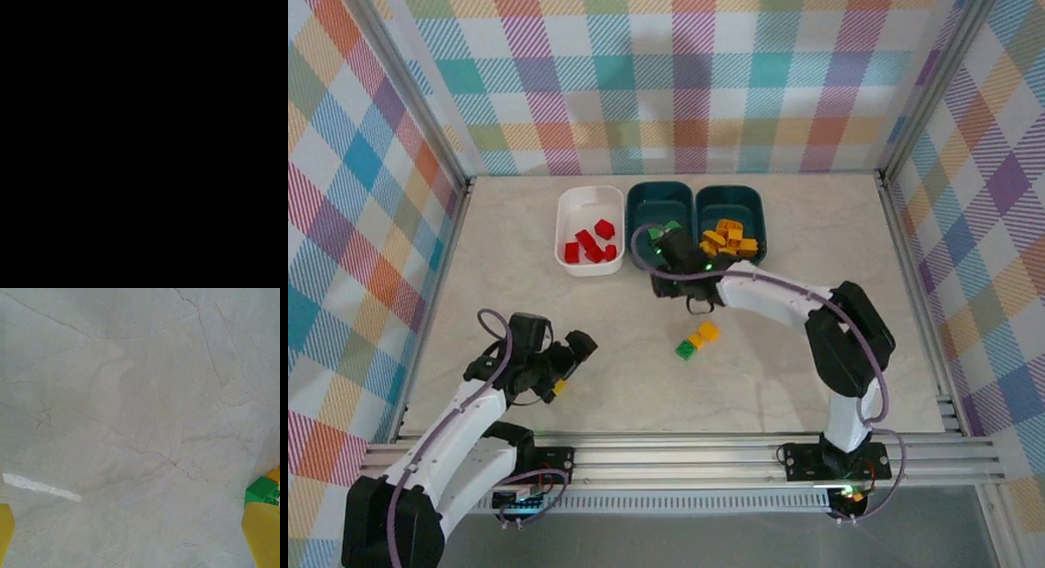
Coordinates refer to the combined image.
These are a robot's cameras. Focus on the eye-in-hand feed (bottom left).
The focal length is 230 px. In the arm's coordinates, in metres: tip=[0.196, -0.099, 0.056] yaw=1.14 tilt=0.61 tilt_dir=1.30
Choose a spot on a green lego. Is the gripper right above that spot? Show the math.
Green lego: at (262, 491)
Spot straight below the gripper: (83, 471)
Offset right in the picture ≈ 0.195 m
Offset up in the picture ≈ -0.087 m
Picture right, in the arm's axes = (cos(yaw), sin(yaw)) = (cos(1.14), sin(1.14)) = (0.418, 0.909)
Picture up, in the arm's axes = (-sin(yaw), cos(yaw)) = (-0.909, 0.418)
Move = offset right * picture right + offset up * picture up = 0.195 * (0.418, 0.909) + (-0.087) * (-0.909, 0.418) = (0.161, 0.141) m
Target = tip + move = (0.196, -0.099) + (0.161, 0.141) = (0.357, 0.042) m
Distance to move = sqrt(0.161^2 + 0.141^2) = 0.214 m
Lined up (within 0.02 m)? 0.214 >= 0.02, so no
